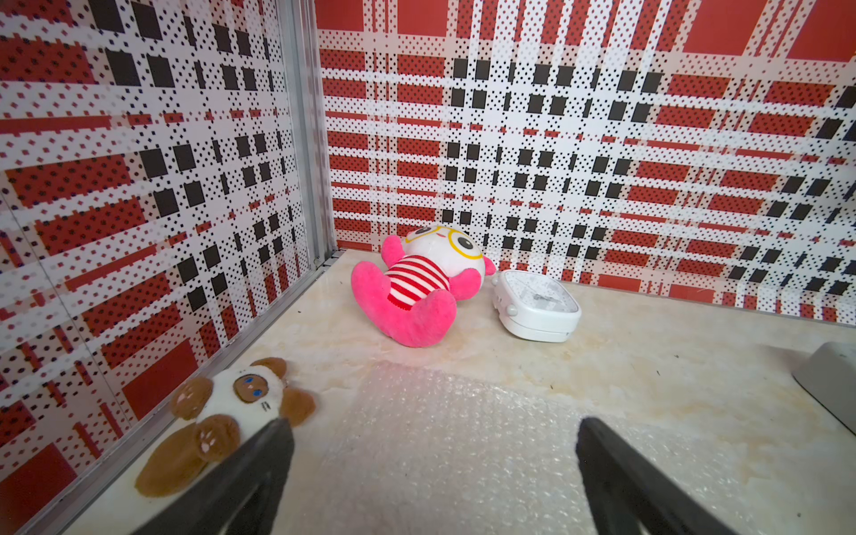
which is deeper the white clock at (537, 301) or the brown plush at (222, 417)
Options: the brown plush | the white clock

the white clock

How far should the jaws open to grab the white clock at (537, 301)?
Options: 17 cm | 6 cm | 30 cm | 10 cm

10 cm

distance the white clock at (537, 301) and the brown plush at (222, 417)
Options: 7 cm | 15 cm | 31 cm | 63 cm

31 cm

